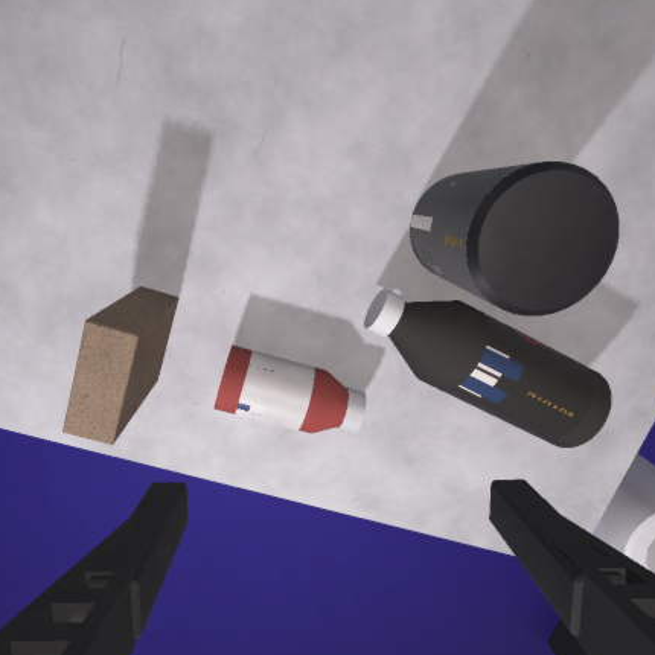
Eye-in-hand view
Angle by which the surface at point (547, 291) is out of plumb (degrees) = 90°
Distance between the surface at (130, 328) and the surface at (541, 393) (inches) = 10.0 inches
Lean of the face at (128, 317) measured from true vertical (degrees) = 0°
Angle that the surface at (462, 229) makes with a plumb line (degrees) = 1°
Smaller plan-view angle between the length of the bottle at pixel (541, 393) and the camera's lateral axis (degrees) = 28°
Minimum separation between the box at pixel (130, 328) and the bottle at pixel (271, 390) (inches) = 1.8 inches
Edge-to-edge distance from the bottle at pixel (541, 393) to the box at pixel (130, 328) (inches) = 5.2 inches
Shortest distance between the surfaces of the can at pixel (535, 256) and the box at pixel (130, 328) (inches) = 6.7 inches
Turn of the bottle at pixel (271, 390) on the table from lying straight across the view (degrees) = 17°
